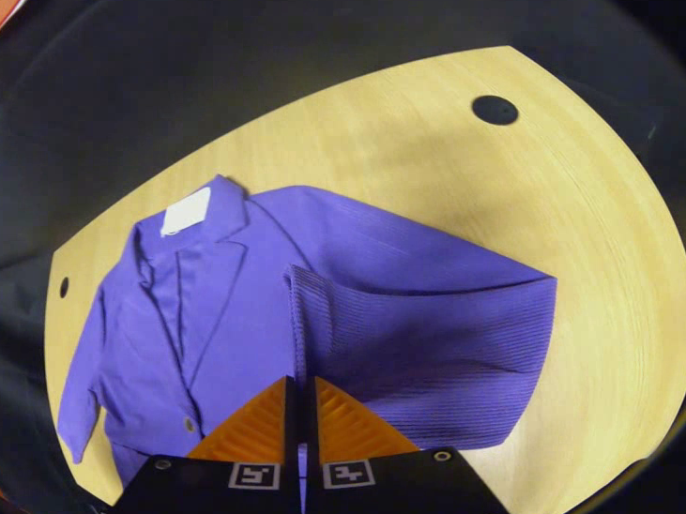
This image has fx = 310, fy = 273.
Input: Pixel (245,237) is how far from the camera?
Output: 31.0 centimetres.
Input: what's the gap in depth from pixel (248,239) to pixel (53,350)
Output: 9.1 centimetres.
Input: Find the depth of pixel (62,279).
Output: 45.5 centimetres.
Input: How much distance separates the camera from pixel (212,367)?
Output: 27.2 centimetres.
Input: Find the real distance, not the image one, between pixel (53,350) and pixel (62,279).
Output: 19.2 centimetres.
